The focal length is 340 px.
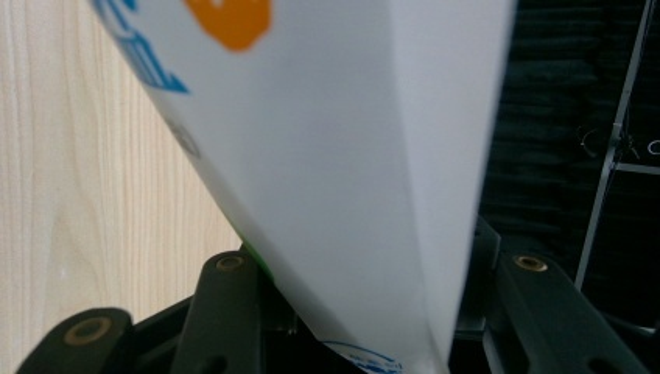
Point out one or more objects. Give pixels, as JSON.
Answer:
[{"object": "white tube", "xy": [335, 173]}]

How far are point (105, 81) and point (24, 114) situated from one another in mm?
55

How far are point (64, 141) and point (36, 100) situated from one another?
0.025 m

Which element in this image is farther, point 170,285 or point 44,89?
point 170,285

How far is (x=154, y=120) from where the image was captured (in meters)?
0.261

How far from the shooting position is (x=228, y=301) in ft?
0.210

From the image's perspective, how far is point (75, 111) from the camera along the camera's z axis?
0.193 m

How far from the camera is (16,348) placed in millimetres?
176

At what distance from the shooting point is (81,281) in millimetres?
211

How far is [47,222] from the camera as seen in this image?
183mm

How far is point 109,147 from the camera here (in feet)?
0.724

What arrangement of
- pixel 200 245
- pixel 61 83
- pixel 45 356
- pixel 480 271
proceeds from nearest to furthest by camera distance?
pixel 45 356
pixel 480 271
pixel 61 83
pixel 200 245

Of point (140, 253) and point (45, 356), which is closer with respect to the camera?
point (45, 356)

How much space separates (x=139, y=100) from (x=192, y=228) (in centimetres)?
13.9

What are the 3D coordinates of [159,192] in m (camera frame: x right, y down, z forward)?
(-0.140, 0.005, 0.278)

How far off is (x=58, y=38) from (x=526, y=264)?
0.235 meters

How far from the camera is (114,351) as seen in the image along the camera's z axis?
0.053 meters

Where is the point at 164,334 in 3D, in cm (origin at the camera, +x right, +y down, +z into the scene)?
(-3.3, 2.9, 6.7)
